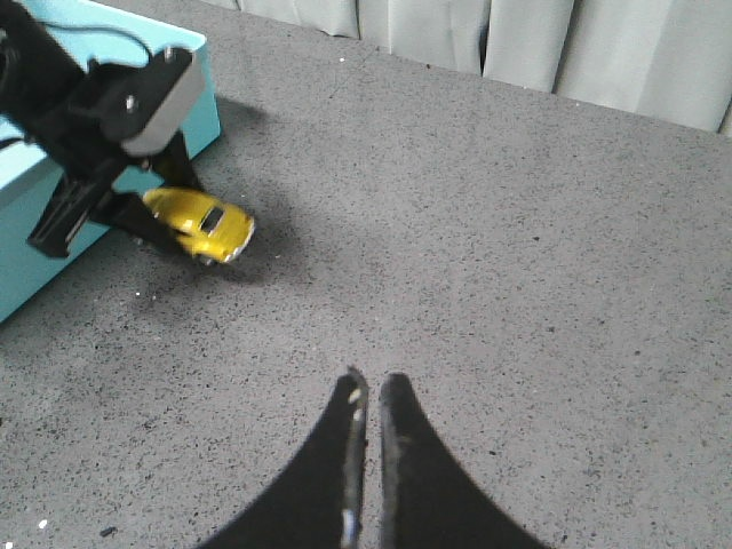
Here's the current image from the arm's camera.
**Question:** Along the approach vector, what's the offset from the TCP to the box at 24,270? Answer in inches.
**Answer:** ~12 inches

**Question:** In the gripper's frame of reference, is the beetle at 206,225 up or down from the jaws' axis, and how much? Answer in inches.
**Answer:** Down by 2 inches

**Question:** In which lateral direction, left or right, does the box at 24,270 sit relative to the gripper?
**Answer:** Left

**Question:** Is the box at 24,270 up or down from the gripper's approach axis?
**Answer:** Down

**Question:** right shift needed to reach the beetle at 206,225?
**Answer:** No

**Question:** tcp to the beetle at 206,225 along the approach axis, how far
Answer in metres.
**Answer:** ~0.30 metres

